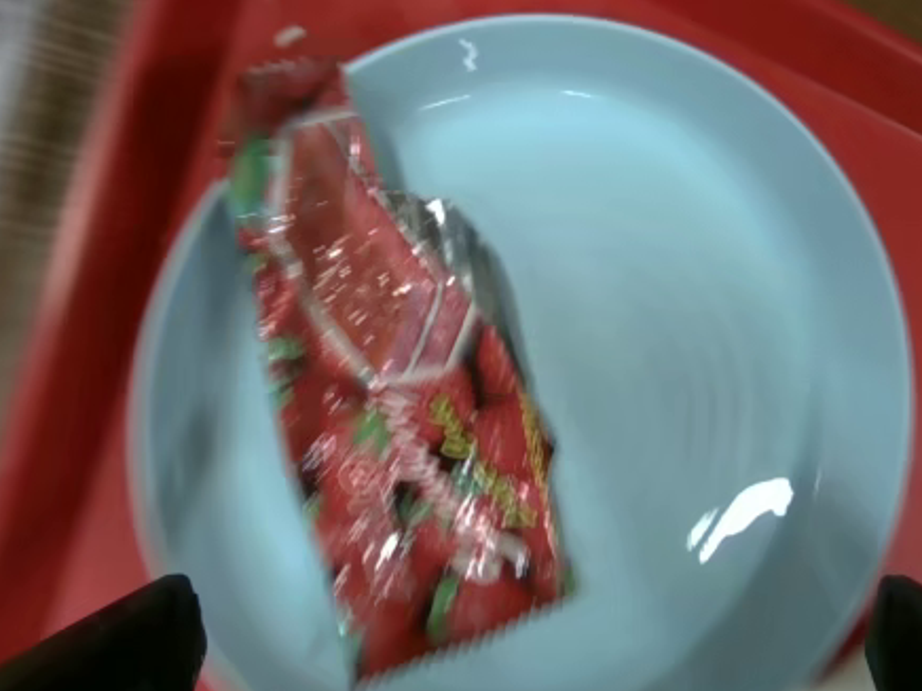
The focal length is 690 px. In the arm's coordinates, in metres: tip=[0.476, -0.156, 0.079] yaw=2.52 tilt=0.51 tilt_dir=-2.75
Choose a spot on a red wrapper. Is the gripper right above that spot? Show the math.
Red wrapper: pixel (419, 444)
Spot straight below the gripper: (454, 505)
Error right in the picture ≈ -0.008 m
Error up in the picture ≈ 0.014 m
Picture right, in the arm's axes = (cos(yaw), sin(yaw)) = (cos(2.52), sin(2.52)) = (-0.813, 0.582)
Picture up, in the arm's axes = (-sin(yaw), cos(yaw)) = (-0.582, -0.813)
Move = error right * picture right + error up * picture up = -0.008 * (-0.813, 0.582) + 0.014 * (-0.582, -0.813) = (-0.002, -0.016) m
Goal = tip + move = (0.476, -0.156) + (-0.002, -0.016) = (0.474, -0.172) m
Length of the move = sqrt((-0.002)^2 + (-0.016)^2) = 0.016 m
Lined up (within 0.02 m)? 0.016 < 0.02, so yes
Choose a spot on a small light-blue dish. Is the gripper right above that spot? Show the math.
Small light-blue dish: pixel (662, 208)
Spot straight below the gripper: (454, 505)
Error right in the picture ≈ 0.055 m
Error up in the picture ≈ 0.074 m
Picture right, in the arm's axes = (cos(yaw), sin(yaw)) = (cos(2.52), sin(2.52)) = (-0.813, 0.582)
Picture up, in the arm's axes = (-sin(yaw), cos(yaw)) = (-0.582, -0.813)
Move = error right * picture right + error up * picture up = 0.055 * (-0.813, 0.582) + 0.074 * (-0.582, -0.813) = (-0.088, -0.028) m
Goal = tip + move = (0.476, -0.156) + (-0.088, -0.028) = (0.388, -0.184) m
Length of the move = sqrt((-0.088)^2 + (-0.028)^2) = 0.092 m
Lined up (within 0.02 m)? 0.092 >= 0.02, so no
